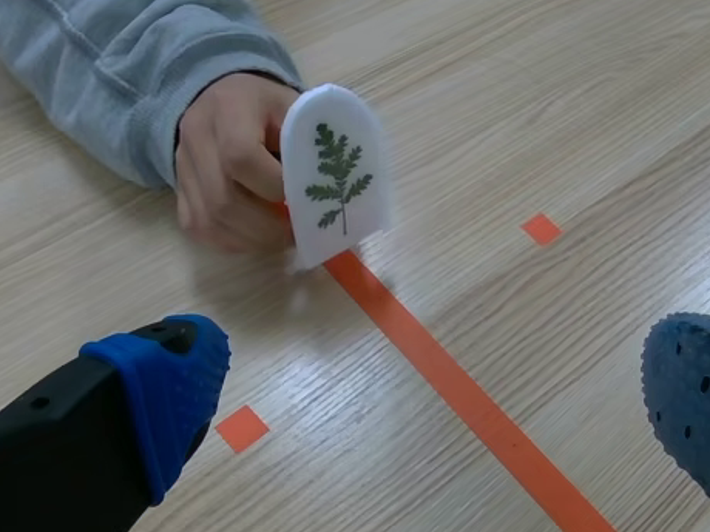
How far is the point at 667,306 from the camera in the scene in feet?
1.139

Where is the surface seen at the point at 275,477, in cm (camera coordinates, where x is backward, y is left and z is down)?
(-29.4, 3.9, 10.5)

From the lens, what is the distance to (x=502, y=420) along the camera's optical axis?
0.308 metres

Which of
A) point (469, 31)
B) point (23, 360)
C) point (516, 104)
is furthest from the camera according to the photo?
point (469, 31)

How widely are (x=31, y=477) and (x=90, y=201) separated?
1.187ft

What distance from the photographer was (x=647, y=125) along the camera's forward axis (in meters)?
0.439

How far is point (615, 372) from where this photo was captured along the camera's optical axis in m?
0.323

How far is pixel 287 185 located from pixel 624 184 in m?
0.240

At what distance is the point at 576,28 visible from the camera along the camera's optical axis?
0.508 m

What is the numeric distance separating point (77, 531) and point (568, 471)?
26.4 centimetres

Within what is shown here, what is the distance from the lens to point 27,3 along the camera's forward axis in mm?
410

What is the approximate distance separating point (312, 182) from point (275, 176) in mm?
19

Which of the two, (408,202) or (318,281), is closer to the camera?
(318,281)

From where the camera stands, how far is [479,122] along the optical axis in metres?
0.443

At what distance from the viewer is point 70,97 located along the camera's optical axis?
393 millimetres

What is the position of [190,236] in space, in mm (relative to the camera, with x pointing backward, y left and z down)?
(-385, 102, -18)

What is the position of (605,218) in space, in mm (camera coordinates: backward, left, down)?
(-389, -163, -31)

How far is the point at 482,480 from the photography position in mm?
290

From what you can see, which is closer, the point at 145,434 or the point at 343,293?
the point at 145,434

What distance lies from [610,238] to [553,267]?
47 millimetres

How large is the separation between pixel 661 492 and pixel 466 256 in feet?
0.554

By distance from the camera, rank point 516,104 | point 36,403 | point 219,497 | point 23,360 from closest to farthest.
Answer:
point 36,403, point 219,497, point 23,360, point 516,104

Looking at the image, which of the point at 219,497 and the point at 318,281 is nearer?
the point at 219,497
